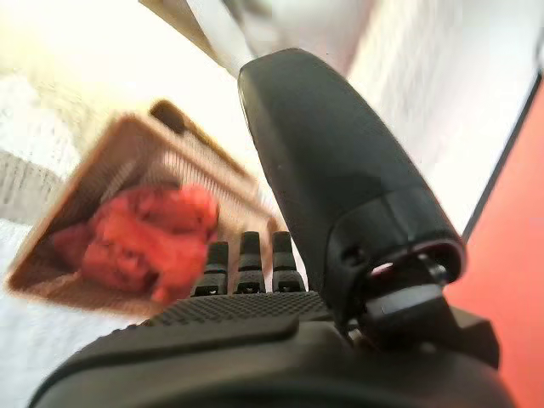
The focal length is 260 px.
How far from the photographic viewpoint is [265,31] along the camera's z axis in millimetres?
396

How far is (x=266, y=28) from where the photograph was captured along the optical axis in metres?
0.392

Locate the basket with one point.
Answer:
(102, 162)

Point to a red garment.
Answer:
(149, 235)
